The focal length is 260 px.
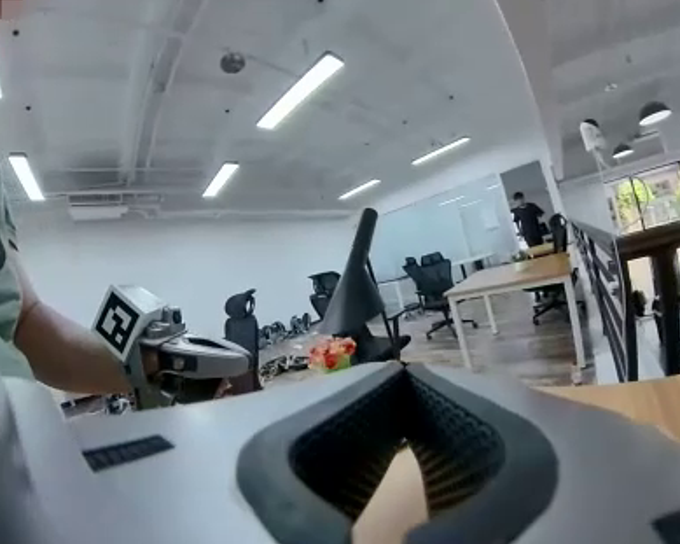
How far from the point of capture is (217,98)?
3034mm

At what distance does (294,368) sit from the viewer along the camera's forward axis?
12.032ft

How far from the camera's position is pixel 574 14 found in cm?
146.2

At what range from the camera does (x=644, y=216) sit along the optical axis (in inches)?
144.43

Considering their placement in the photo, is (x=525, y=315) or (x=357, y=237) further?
(x=525, y=315)

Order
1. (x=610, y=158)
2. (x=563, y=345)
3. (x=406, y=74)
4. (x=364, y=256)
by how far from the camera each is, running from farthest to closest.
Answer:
(x=610, y=158)
(x=406, y=74)
(x=563, y=345)
(x=364, y=256)

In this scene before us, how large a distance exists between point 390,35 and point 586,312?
149.82 inches

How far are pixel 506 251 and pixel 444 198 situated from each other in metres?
1.740

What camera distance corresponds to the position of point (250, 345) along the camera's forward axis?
1.504 metres

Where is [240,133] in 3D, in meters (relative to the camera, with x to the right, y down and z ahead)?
(-1.710, -2.165, 3.991)

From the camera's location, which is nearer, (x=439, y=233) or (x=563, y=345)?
(x=563, y=345)

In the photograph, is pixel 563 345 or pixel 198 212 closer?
pixel 563 345

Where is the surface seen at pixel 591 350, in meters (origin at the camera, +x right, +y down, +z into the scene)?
(1.800, 0.669, 1.383)

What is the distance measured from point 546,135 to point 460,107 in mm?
2353

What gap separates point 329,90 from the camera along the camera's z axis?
128.84 inches

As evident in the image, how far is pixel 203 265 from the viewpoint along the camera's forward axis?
5.161 metres

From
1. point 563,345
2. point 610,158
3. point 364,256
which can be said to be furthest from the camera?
point 610,158

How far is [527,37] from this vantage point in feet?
2.776

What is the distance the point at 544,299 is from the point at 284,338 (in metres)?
4.908

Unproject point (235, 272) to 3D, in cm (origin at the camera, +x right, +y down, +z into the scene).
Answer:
(-214.9, 2.6, 549.4)

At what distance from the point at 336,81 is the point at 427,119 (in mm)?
2250

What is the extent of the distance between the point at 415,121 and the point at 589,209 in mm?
5149

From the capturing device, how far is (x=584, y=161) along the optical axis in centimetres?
434.4
